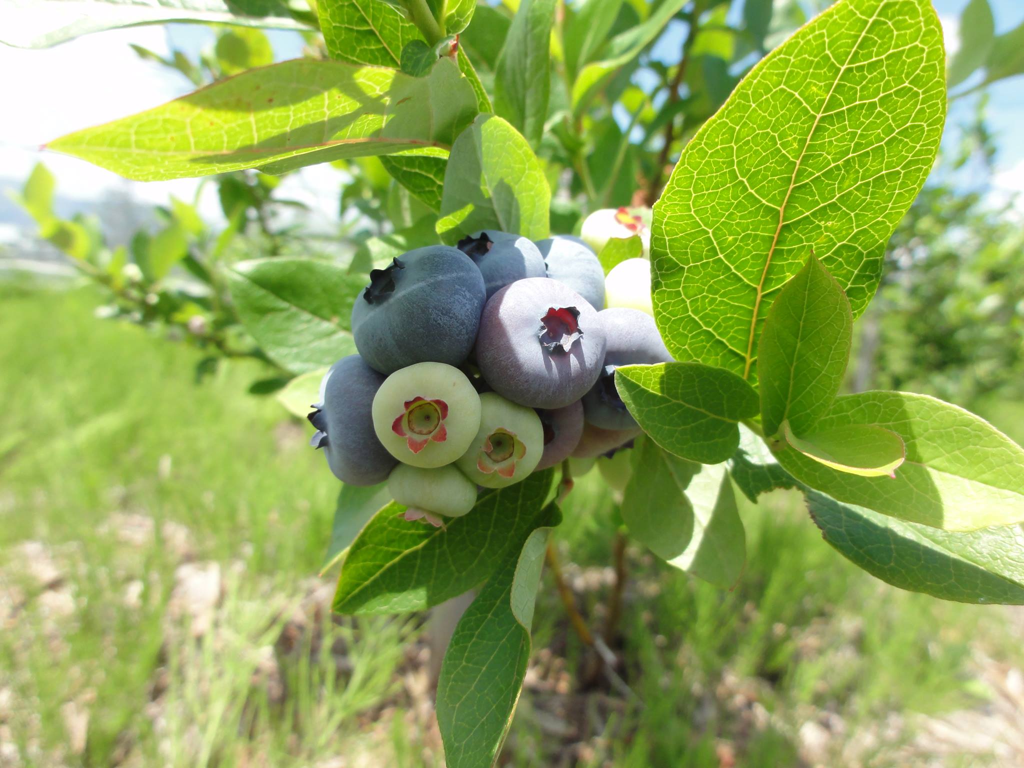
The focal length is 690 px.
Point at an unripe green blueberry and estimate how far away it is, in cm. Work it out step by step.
Position in the image: (426, 414)
Opposite edges: (374, 430), (479, 398)
Apparent size = √((479 - 374)² + (430 - 398)²) = 110 px
True size ≈ 1.3 cm
Depth = focal length × true size / apparent size = 690 × 1.3 / 110 = 8.2 cm
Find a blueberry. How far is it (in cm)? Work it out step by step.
Position in the image: (419, 309)
Opposite edges: (359, 352), (478, 269)
Apparent size = √((478 - 359)² + (352 - 269)²) = 145 px
True size ≈ 1.8 cm
Depth = focal length × true size / apparent size = 690 × 1.8 / 145 = 8.6 cm
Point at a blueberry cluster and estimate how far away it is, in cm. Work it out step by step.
Position in the image: (481, 371)
Opposite edges: (315, 444), (647, 291)
Apparent size = √((647 - 315)² + (444 - 291)²) = 366 px
True size ≈ 4.6 cm
Depth = focal length × true size / apparent size = 690 × 4.6 / 366 = 8.7 cm
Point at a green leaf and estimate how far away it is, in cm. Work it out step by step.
Position in the image: (282, 121)
Opposite edges: (51, 148), (472, 96)
Apparent size = √((472 - 51)² + (148 - 96)²) = 424 px
True size ≈ 4.4 cm
Depth = focal length × true size / apparent size = 690 × 4.4 / 424 = 7.2 cm
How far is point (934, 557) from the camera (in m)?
0.09
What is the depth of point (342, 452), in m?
0.09
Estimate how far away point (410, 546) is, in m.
0.10
